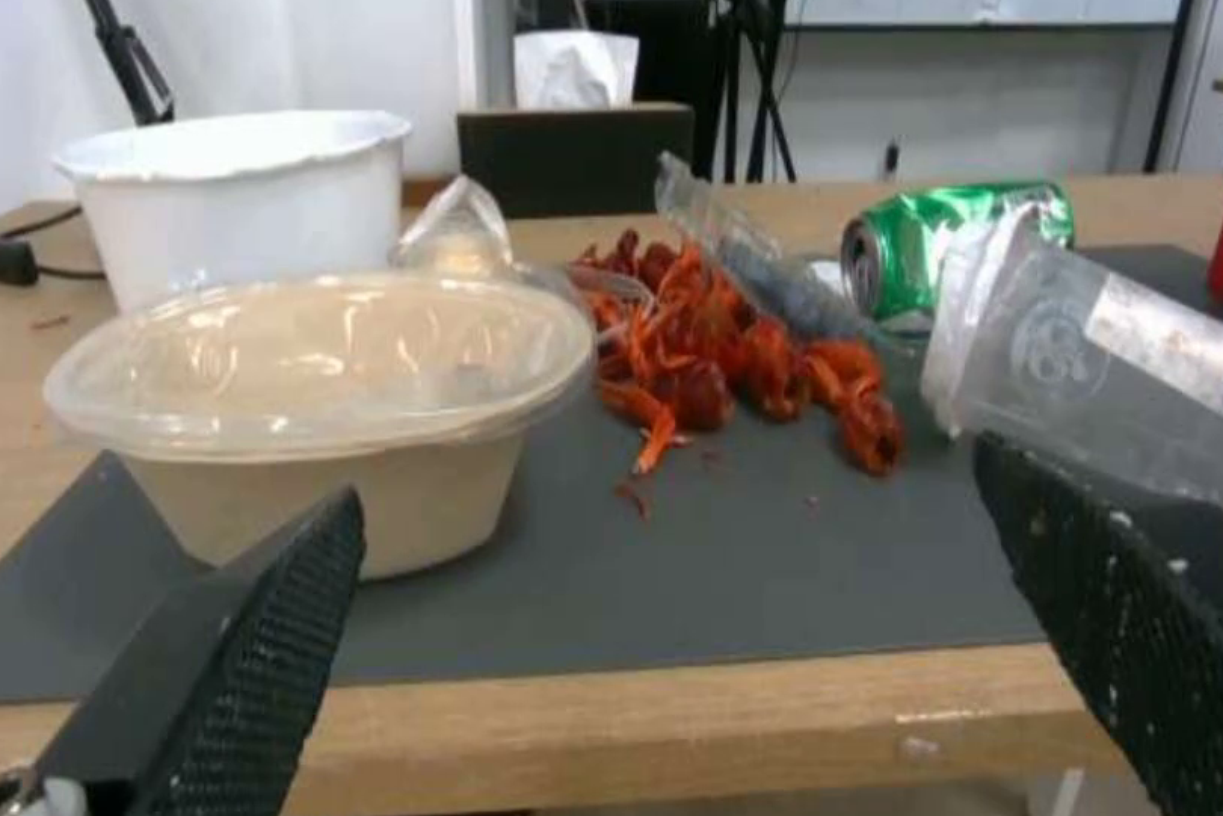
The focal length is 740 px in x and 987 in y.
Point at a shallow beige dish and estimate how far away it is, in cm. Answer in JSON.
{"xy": [237, 437], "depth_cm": 22.9}
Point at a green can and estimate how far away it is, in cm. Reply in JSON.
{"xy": [897, 241], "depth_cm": 47.1}
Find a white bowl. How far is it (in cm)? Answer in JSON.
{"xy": [287, 195], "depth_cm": 44.3}
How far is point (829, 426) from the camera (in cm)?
39.3
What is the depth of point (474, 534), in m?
0.298
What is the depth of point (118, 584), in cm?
29.9
